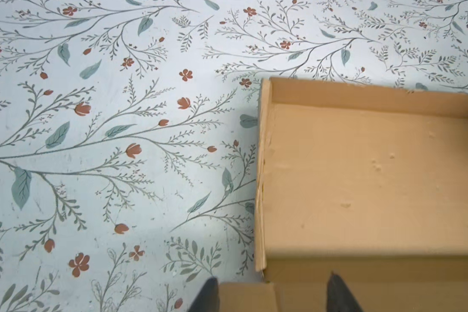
the box @ x=387, y=201 offset left or right:
129 mm to the right
the box @ x=387, y=201 camera range:
315 mm
